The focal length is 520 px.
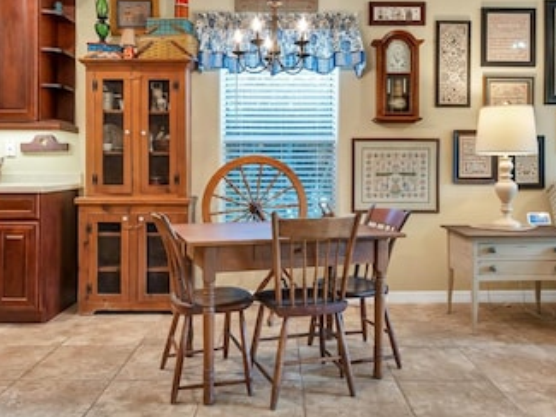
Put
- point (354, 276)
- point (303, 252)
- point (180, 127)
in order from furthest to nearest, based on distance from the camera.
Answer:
1. point (180, 127)
2. point (354, 276)
3. point (303, 252)

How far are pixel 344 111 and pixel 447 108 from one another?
82 cm

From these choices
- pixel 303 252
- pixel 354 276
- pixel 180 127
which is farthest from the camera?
pixel 180 127

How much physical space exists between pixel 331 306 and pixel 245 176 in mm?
1770

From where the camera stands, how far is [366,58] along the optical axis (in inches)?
159

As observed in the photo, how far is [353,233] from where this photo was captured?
7.87 ft

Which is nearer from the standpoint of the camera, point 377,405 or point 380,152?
point 377,405

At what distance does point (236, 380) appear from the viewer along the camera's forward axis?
2649 millimetres

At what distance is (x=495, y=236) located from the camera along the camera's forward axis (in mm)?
3404

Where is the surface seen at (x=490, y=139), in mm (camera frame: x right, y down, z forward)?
(1493, -495, 3643)

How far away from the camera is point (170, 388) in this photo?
2.62m

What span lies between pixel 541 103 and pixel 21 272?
4.07 metres

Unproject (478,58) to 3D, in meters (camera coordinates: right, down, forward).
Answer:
(1.59, -1.19, 4.05)

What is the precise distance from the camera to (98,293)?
3.86 meters

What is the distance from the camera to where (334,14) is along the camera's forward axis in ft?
13.0

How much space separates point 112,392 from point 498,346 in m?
2.22

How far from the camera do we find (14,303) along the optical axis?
3.62 metres

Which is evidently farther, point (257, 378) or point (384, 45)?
point (384, 45)

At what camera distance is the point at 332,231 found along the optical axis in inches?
92.7

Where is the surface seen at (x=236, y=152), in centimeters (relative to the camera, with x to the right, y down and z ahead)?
(-33, -46, 419)

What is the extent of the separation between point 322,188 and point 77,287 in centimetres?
204

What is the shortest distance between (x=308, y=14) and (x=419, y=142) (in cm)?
134

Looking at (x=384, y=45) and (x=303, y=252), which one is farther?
(x=384, y=45)
